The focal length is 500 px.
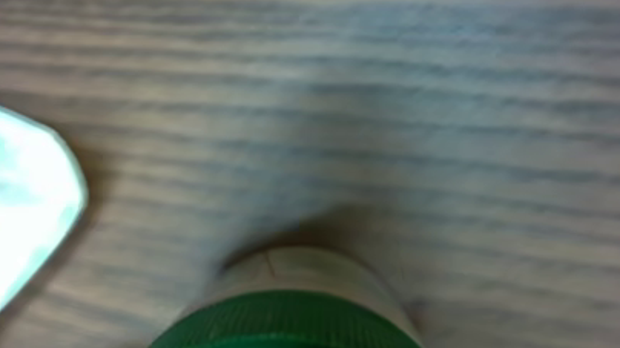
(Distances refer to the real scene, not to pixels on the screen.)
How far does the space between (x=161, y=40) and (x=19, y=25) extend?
0.152ft

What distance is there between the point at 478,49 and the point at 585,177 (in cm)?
4.7

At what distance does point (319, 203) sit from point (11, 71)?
4.14 inches

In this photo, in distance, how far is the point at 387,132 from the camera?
0.147 m

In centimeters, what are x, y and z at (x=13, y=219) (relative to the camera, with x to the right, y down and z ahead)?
(-8.6, 1.3, 14.0)

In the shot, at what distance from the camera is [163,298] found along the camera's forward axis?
15.5 cm

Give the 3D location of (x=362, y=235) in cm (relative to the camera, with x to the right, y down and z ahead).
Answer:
(1.6, 1.9, 14.9)

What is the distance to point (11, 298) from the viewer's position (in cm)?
14.4

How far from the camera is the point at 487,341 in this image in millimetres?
147

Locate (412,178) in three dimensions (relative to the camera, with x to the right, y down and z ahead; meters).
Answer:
(0.030, 0.002, 0.147)

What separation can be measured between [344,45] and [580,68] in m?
0.066

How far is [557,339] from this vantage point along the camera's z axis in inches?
5.73

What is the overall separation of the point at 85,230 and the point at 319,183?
7.7 cm

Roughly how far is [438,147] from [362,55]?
0.034 metres

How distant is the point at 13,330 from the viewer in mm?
160

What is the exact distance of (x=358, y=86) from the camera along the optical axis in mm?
147

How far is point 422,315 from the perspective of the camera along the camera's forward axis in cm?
14.8

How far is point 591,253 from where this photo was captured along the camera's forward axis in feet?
0.472
